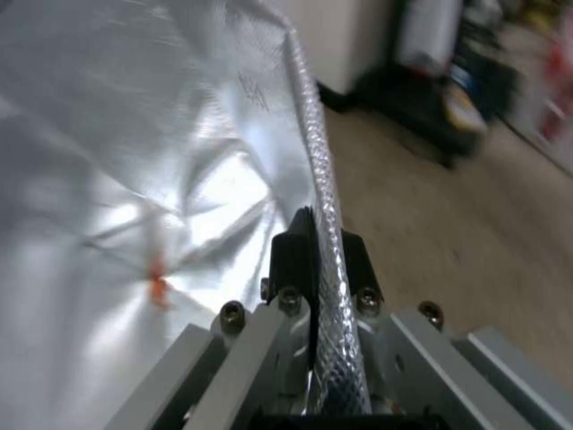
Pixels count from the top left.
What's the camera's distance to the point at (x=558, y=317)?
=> The depth is 23.6 in.
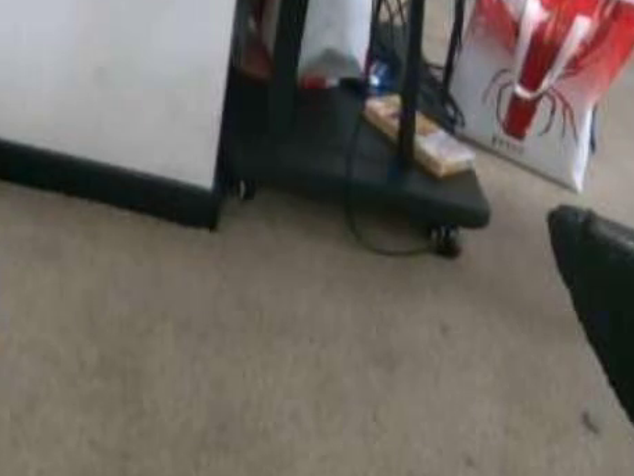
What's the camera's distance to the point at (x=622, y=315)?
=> The depth is 4.0 in.
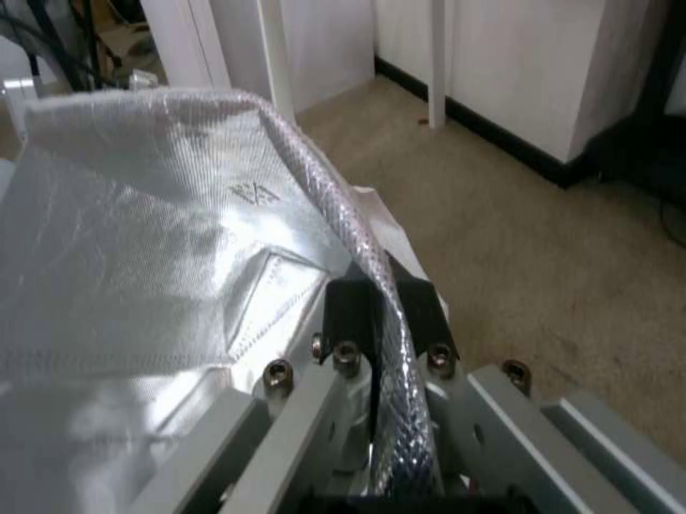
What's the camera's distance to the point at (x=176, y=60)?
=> The depth is 48.9 in.
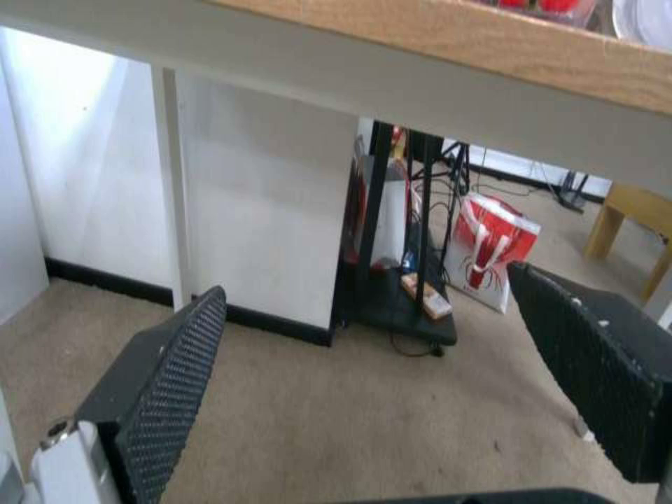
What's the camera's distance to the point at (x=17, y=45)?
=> The depth is 31.9 in.
